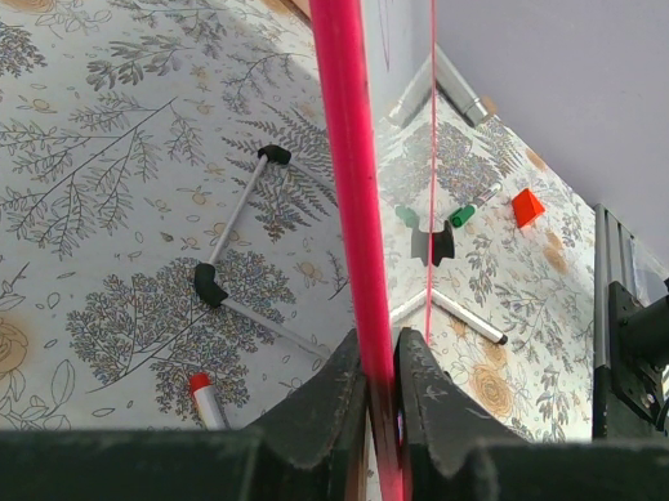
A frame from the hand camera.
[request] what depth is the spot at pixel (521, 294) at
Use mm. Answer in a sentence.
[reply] Looking through the camera, the spot at pixel (521, 294) is about 508 mm away.
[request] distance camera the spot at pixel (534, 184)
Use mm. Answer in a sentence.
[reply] From the lens, the spot at pixel (534, 184) is about 704 mm away.
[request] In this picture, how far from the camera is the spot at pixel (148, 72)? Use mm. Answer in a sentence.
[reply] The spot at pixel (148, 72) lies at roughly 396 mm from the camera.
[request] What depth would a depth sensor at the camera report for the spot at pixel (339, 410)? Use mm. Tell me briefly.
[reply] The spot at pixel (339, 410) sits 89 mm from the camera.
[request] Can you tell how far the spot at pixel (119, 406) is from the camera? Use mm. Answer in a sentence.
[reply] In this image, the depth of the spot at pixel (119, 406) is roughly 247 mm.
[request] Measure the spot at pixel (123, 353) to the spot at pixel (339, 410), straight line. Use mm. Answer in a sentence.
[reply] The 3D distance between the spot at pixel (123, 353) and the spot at pixel (339, 410) comes to 200 mm.
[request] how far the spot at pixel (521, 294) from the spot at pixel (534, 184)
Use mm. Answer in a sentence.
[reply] The segment joining the spot at pixel (521, 294) and the spot at pixel (534, 184) has a length of 249 mm.
